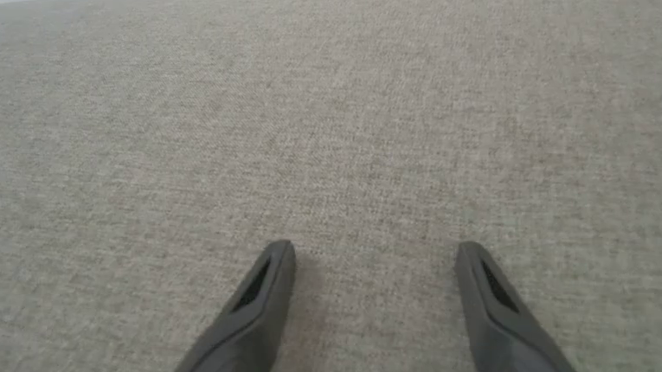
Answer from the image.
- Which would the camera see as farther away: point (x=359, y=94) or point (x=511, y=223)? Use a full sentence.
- Out of point (x=359, y=94) and point (x=511, y=223), the one further from the camera is point (x=359, y=94).
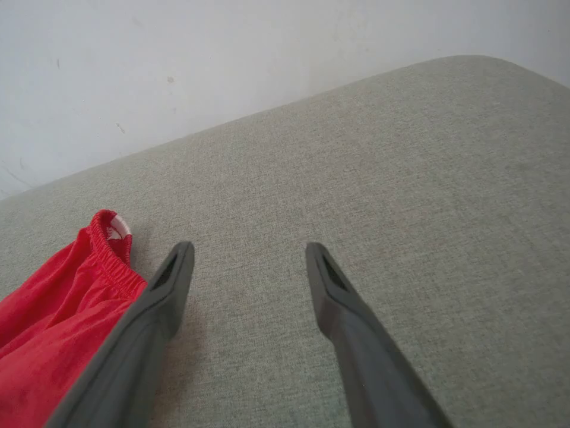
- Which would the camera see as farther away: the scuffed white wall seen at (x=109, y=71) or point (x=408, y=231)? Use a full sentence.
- Out of the scuffed white wall seen at (x=109, y=71) and point (x=408, y=231), the one further from the camera is the scuffed white wall seen at (x=109, y=71).
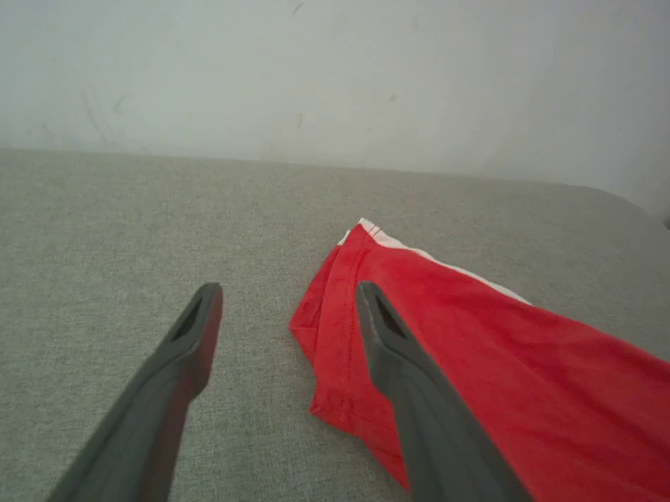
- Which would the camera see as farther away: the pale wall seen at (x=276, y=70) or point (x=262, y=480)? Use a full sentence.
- Out of the pale wall seen at (x=276, y=70) and point (x=262, y=480), the one further from the camera is the pale wall seen at (x=276, y=70).
